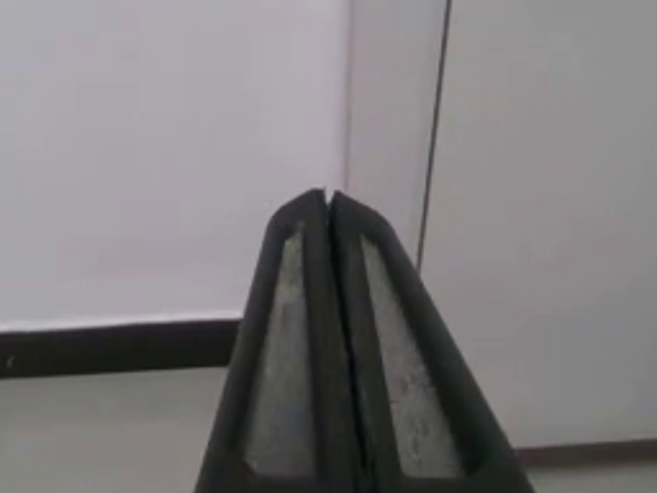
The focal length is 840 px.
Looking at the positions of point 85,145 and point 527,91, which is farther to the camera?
point 85,145

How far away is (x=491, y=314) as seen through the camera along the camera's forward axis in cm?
55.2

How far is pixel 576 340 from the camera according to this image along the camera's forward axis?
0.58 m

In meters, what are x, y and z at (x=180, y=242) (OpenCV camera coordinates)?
(-0.135, -0.004, 0.740)

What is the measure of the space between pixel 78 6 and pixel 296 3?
0.539ft

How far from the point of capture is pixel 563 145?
0.48 metres

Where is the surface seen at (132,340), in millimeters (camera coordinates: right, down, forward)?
(-189, 89, 782)

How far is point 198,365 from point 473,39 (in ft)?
1.59

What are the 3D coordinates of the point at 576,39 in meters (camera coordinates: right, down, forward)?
(0.126, -0.107, 0.443)

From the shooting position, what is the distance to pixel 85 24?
624 millimetres

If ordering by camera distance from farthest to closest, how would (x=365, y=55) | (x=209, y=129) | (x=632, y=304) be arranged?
(x=209, y=129)
(x=632, y=304)
(x=365, y=55)

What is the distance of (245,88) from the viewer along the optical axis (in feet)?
2.19

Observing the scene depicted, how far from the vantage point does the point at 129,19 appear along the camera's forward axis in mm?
626

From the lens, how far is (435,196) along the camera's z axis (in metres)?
0.49

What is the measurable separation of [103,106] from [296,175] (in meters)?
0.17

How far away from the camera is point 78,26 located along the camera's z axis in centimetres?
62.3

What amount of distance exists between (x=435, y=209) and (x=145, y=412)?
1.353 feet

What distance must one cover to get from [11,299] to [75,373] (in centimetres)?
9.9

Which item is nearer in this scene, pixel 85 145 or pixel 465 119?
pixel 465 119

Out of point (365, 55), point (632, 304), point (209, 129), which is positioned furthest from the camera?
point (209, 129)

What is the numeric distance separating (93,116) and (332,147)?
0.20 meters

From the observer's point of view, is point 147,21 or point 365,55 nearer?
point 365,55

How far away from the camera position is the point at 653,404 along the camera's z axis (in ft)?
2.09
